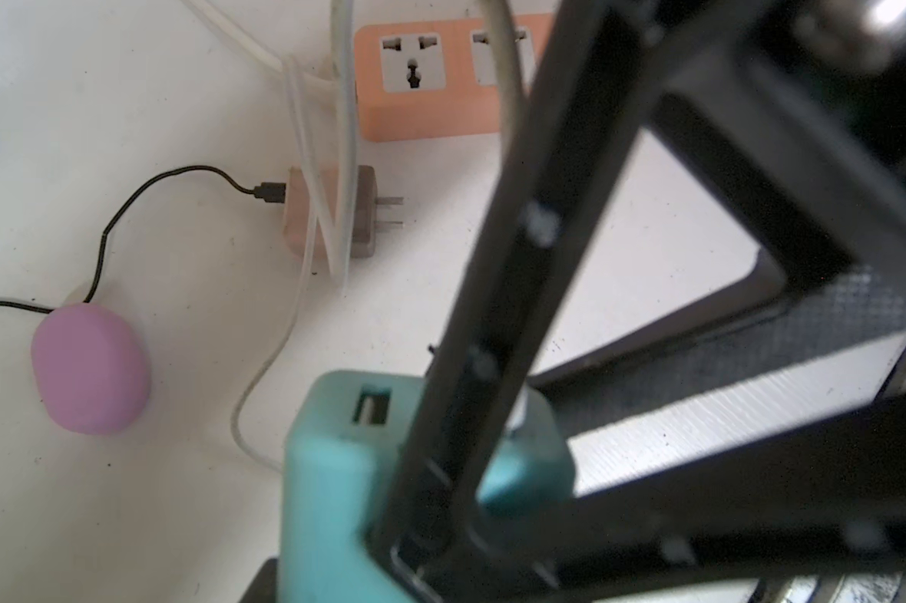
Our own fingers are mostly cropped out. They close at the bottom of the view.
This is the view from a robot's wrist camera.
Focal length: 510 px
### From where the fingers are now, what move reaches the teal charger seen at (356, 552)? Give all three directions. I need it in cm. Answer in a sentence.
The teal charger seen at (356, 552) is 0.8 cm to the left, 2.4 cm up and 1.3 cm back.

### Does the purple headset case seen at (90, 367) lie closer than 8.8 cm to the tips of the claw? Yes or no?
No.

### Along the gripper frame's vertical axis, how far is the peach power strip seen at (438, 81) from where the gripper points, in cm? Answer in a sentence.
Shift 5.9 cm up to line up.

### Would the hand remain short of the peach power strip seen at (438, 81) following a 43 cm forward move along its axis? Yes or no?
No.

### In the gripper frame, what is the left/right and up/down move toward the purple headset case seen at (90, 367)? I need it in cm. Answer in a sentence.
Aligning the claw with the purple headset case seen at (90, 367) in the gripper's frame takes 14.5 cm to the left and 4.5 cm down.

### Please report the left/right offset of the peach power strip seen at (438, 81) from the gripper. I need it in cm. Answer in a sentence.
It's 1.3 cm to the right.

